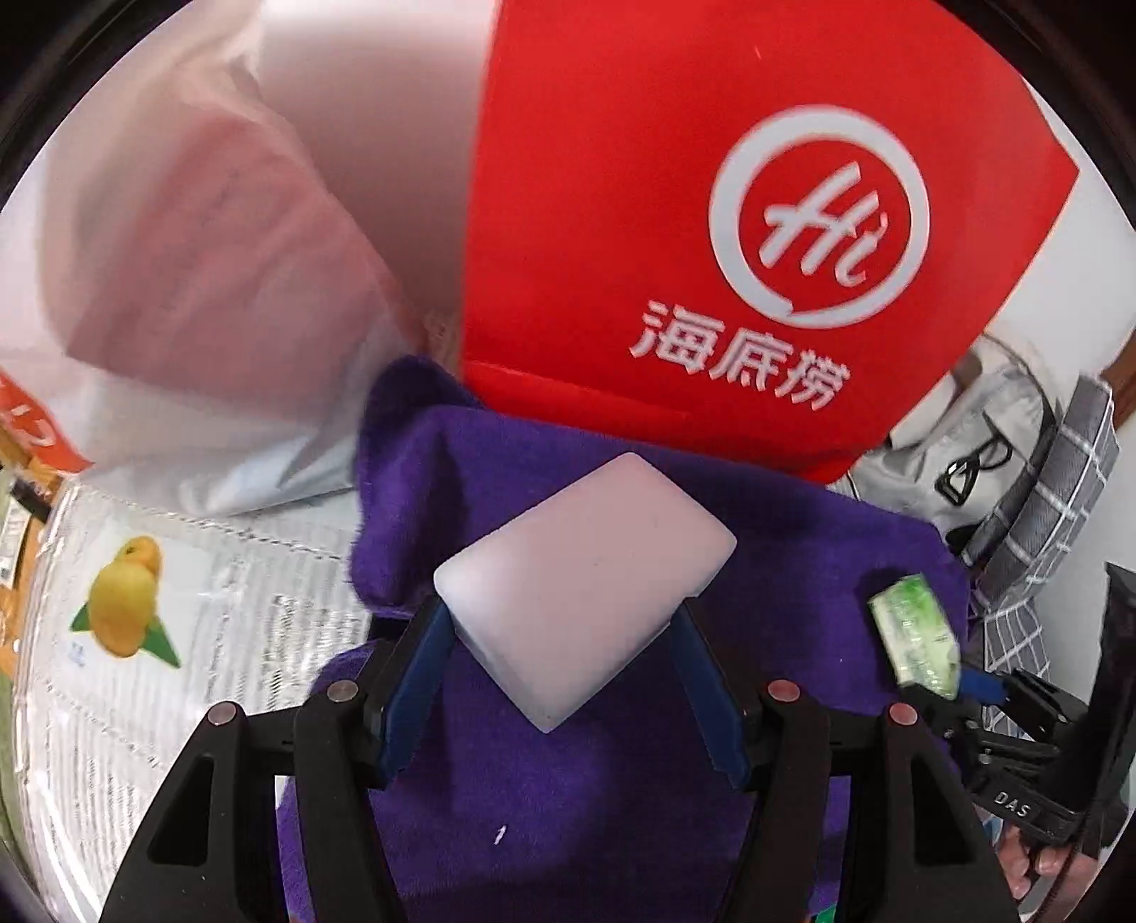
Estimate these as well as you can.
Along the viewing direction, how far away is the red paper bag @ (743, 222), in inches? 4.3 inches
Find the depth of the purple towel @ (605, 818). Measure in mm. 139 millimeters
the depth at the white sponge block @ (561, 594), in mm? 103 millimeters
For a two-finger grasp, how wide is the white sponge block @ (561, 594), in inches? 1.8 inches
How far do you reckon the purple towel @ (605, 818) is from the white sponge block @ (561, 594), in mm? 113 millimeters
